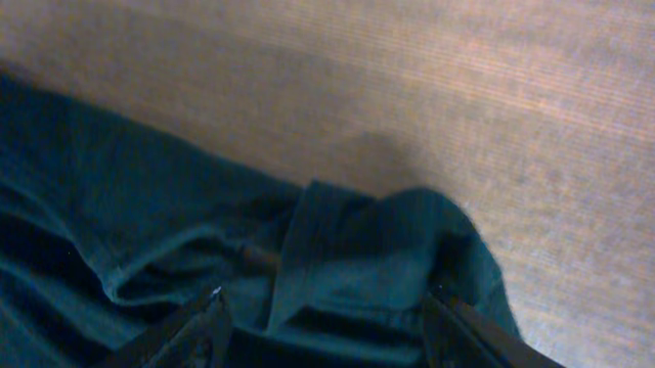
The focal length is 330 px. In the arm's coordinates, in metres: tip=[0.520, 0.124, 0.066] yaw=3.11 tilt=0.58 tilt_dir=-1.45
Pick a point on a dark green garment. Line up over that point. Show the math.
Dark green garment: pixel (135, 215)
Going straight down, the gripper lands at: (337, 277)
Offset right in the image ~ -0.107 m
Offset up in the image ~ 0.029 m
Image right, in the arm's axes = (cos(yaw), sin(yaw)) = (cos(3.11), sin(3.11)) = (-1.000, 0.032)
Image up, in the arm's axes = (-sin(yaw), cos(yaw)) = (-0.032, -1.000)
Move = offset right * image right + offset up * image up = -0.107 * (-1.000, 0.032) + 0.029 * (-0.032, -1.000) = (0.106, -0.032) m
New position = tip + move = (0.520, 0.124) + (0.106, -0.032) = (0.626, 0.092) m
Distance to move = sqrt(0.106**2 + (-0.032)**2) = 0.111 m
Lined up already (within 0.02 m)? 0.111 >= 0.02, so no
